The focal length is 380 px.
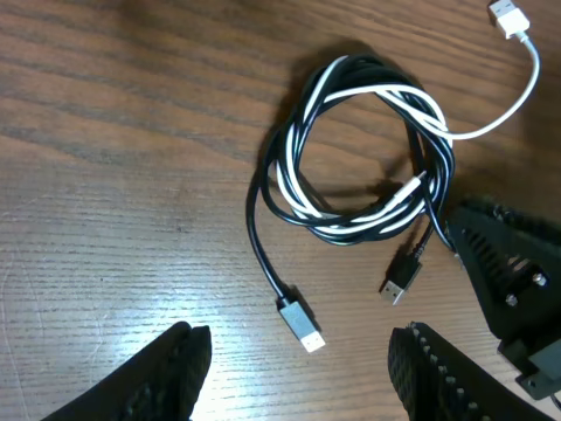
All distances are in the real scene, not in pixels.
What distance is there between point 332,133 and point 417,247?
95 mm

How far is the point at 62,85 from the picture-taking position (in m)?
0.18

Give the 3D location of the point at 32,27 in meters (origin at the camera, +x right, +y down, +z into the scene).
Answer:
(-0.107, -0.079, 0.169)

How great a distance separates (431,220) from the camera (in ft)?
0.78

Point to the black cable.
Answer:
(300, 318)

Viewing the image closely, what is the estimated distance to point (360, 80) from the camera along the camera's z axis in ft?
0.68

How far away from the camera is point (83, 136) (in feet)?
0.60

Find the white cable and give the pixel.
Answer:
(535, 70)

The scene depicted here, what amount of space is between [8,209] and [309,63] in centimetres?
16.5

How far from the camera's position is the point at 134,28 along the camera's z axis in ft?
0.59

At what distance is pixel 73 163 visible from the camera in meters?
0.18

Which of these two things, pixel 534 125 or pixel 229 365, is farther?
pixel 534 125

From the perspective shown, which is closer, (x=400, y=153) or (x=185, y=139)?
(x=185, y=139)

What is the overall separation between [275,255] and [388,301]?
0.283 feet

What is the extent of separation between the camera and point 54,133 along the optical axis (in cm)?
18.0

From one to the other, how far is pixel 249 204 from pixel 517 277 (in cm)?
15.8

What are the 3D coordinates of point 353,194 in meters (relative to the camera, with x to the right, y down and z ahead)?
(0.045, -0.010, 0.233)

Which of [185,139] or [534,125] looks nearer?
[185,139]

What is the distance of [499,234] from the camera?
0.21 meters
